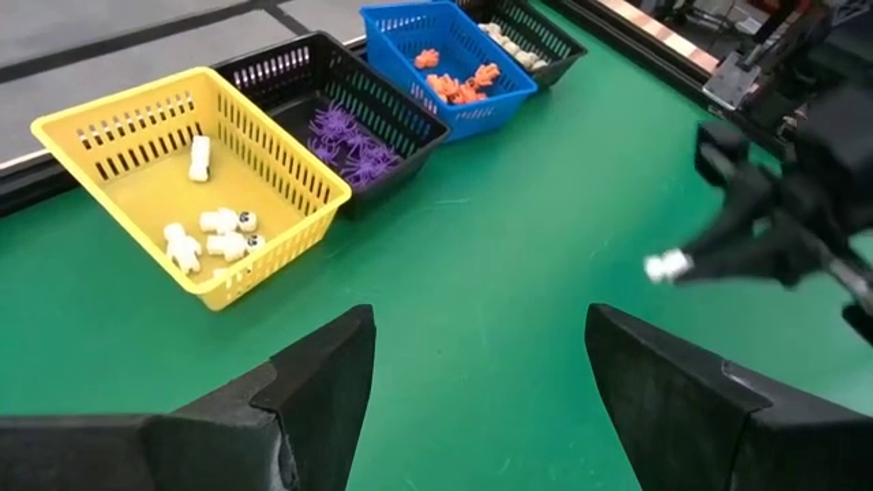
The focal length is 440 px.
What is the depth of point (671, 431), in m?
0.073
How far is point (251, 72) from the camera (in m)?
0.338
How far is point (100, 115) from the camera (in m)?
0.263
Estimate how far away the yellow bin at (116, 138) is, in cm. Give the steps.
True span: about 14.5 cm
Edge pixels: (121, 93), (290, 261)
Apparent span = sqrt((290 - 121)^2 + (261 - 93)^2) = 238 px
Distance from the camera = focal length * true span / apparent span = 440 * 14.5 / 238 = 26.8 cm
